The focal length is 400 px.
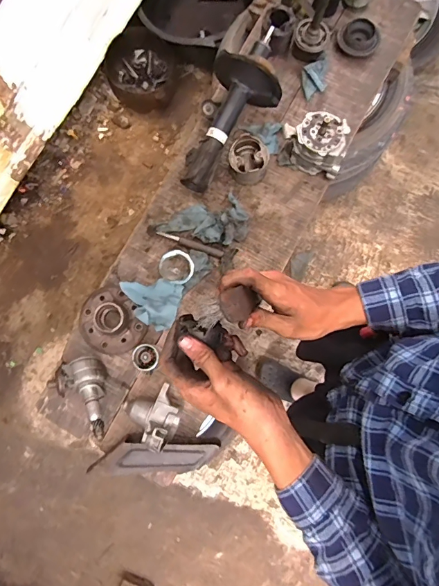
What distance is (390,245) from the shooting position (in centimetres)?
143.6

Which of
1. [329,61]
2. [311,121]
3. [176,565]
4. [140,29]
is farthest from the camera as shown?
[140,29]

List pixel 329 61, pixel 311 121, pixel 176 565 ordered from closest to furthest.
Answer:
pixel 311 121 < pixel 329 61 < pixel 176 565

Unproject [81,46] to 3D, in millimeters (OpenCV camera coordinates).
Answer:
(-437, -782, 1272)

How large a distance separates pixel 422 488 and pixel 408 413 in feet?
0.202

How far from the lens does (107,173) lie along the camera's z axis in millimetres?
1440

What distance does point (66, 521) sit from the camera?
4.060ft

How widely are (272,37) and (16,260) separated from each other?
1083 mm

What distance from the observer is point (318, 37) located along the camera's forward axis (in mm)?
918

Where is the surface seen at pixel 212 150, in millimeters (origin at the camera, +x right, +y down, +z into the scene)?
(-16, -310, 874)

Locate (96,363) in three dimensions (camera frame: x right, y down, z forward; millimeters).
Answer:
(-246, 142, 805)

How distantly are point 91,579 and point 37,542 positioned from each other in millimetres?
197

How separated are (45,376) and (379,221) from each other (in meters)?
1.277

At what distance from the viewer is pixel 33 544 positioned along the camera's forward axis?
1231 mm

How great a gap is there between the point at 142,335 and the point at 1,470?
32.63 inches

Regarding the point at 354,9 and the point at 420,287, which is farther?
the point at 354,9

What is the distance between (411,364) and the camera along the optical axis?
1.283 ft

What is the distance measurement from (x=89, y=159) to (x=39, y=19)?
1.381 feet

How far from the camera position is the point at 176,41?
1.379 metres

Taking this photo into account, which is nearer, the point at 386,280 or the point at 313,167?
the point at 386,280

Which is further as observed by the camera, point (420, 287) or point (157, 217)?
point (157, 217)

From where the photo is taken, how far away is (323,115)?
2.725 ft

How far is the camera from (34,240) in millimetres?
1427
